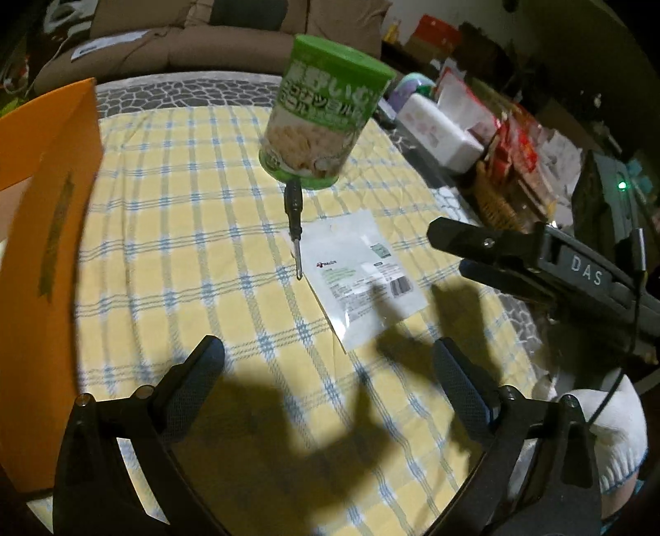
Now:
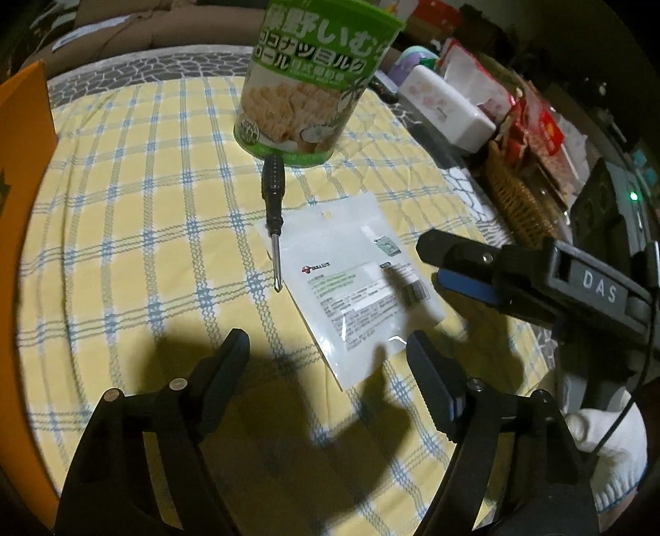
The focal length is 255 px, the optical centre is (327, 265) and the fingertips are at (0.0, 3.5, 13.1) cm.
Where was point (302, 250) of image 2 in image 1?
[317, 252]
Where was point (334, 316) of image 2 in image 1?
[339, 297]
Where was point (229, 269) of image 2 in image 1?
[263, 263]
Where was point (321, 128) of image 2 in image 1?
[330, 159]
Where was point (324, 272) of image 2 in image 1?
[332, 267]
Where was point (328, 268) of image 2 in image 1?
[335, 264]
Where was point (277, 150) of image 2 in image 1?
[296, 176]
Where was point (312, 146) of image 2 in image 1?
[323, 173]
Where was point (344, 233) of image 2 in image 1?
[347, 240]
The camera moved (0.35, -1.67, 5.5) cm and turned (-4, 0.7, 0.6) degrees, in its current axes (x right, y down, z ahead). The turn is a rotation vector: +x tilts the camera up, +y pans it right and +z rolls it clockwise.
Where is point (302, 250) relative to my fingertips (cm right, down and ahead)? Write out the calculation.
In image 1: (317, 252)
Lens distortion: small
Without the rotation = (317, 252) rotated by (4, -0.7, -0.6) degrees = (314, 234)
Disparity in y = 234 − 250 = -16 px
Pixels from centre = 234 − 265 = -31 px
Depth = (focal length × move down − pixels from centre × move ahead) ÷ disparity = (255 × (-1.67) − (-31) × 5.5) ÷ (-16) = (-425.85 − (-170.5)) ÷ (-16) = -255.35 ÷ (-16) = 16.0 cm
Right of the camera = (x − centre x) × depth ÷ focal length = (302 − 327) × 16.0 ÷ 255 = -1.6 cm
Down from the camera = (y − centre y) × depth ÷ focal length = (250 − 265) × 16.0 ÷ 255 = -0.9 cm
From the fingertips = (right, down, depth) − fingertips = (-1.6, -0.9, 16.0) − (0.0, 3.5, 13.1) = (-1.6, -4.4, 2.9) cm
Between the fingers? no
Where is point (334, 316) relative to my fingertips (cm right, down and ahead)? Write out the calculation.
In image 1: (339, 297)
Lens distortion: small
Without the rotation = (339, 297) rotated by (4, -0.7, -0.6) degrees = (336, 279)
Disparity in y = 279 − 316 = -37 px
Pixels from centre = 279 − 265 = 14 px
Depth = (focal length × move down − pixels from centre × move ahead) ÷ disparity = (255 × (-1.67) − 14 × 5.5) ÷ (-37) = (-425.85 − 77) ÷ (-37) = -502.85 ÷ (-37) = 13.6 cm
Right of the camera = (x − centre x) × depth ÷ focal length = (334 − 327) × 13.6 ÷ 255 = 0.4 cm
Down from the camera = (y − centre y) × depth ÷ focal length = (316 − 265) × 13.6 ÷ 255 = 2.7 cm
From the fingertips = (right, down, depth) − fingertips = (0.4, 2.7, 13.6) − (0.0, 3.5, 13.1) = (0.4, -0.8, 0.5) cm
Between the fingers? maybe
